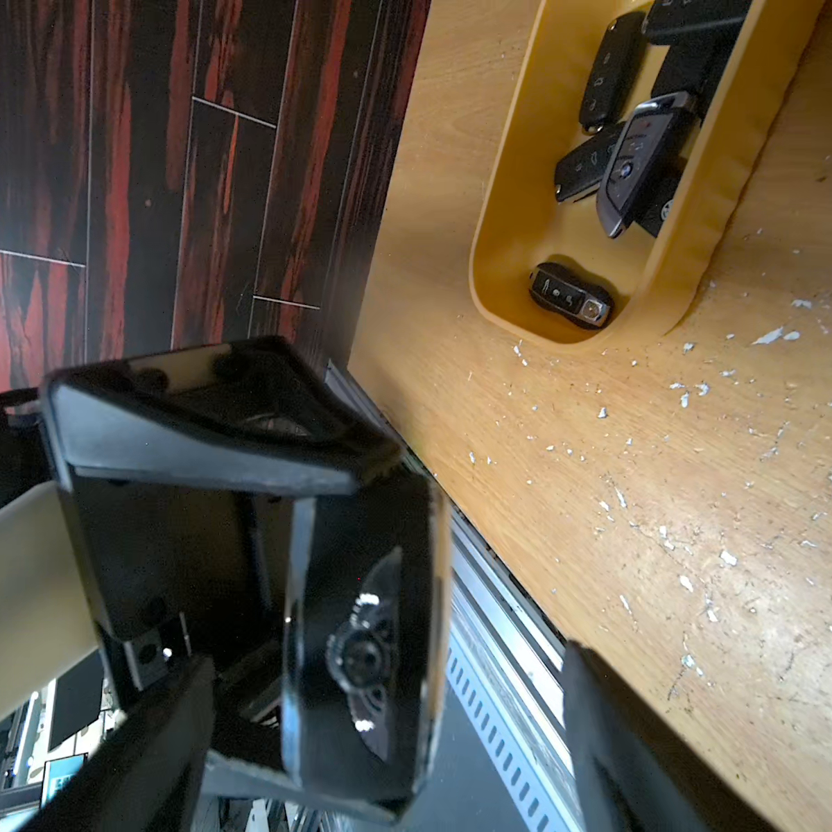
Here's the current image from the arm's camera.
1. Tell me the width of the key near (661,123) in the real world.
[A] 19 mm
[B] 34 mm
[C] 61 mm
[B] 34 mm
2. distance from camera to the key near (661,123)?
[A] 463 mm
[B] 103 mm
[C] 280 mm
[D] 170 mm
[C] 280 mm
